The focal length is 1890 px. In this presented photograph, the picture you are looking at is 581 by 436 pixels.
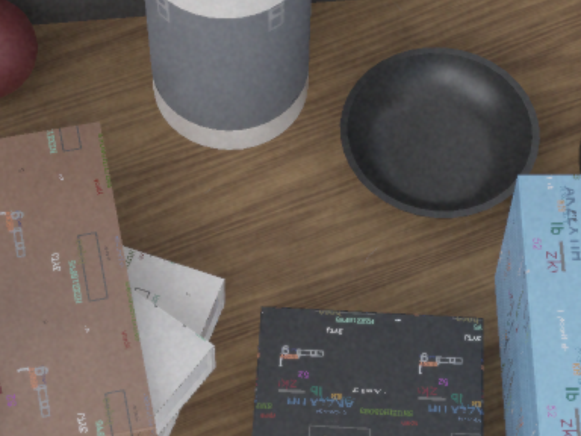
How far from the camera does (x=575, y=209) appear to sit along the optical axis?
0.670 m

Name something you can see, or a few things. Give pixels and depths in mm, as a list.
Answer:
- bowl [439,132]: 777 mm

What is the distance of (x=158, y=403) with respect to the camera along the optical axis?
26.67 inches

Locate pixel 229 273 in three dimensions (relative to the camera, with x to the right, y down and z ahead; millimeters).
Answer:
(-24, 22, 749)

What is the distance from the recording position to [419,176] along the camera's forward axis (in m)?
0.766

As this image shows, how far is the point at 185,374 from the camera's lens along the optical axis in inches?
26.89

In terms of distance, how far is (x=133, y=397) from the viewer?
668 millimetres

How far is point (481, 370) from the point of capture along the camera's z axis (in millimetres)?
698

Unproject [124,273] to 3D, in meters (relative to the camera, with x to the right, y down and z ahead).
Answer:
(-0.061, 0.020, 0.692)

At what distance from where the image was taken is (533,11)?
0.811m

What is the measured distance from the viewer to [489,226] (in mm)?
760
